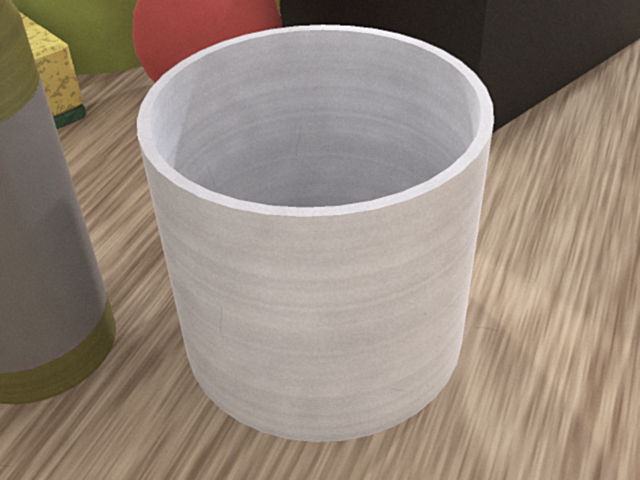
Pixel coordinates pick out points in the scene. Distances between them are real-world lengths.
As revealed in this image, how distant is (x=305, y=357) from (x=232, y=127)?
83 millimetres

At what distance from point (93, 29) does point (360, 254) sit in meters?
0.252

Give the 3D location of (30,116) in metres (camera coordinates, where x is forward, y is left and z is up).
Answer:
(0.183, 0.070, 0.030)

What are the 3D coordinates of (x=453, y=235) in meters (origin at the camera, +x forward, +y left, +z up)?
(0.182, -0.032, 0.001)

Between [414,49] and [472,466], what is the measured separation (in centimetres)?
11.8

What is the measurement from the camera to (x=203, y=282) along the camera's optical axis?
0.613ft

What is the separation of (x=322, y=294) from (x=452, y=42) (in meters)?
0.162

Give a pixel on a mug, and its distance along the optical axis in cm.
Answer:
(319, 278), 17.2 cm

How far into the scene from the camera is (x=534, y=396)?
0.224 meters

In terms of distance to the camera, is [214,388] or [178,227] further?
[214,388]

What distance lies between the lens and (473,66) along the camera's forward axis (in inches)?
11.68

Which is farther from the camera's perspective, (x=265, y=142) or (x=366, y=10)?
(x=366, y=10)

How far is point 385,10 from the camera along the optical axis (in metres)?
0.318

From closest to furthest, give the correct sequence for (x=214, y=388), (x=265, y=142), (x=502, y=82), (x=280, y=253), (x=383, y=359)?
(x=280, y=253) < (x=383, y=359) < (x=214, y=388) < (x=265, y=142) < (x=502, y=82)

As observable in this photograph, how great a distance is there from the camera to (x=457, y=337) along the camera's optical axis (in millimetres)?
221

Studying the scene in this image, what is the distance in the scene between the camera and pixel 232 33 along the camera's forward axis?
0.313 m

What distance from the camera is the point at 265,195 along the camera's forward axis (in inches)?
10.26

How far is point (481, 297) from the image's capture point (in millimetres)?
255
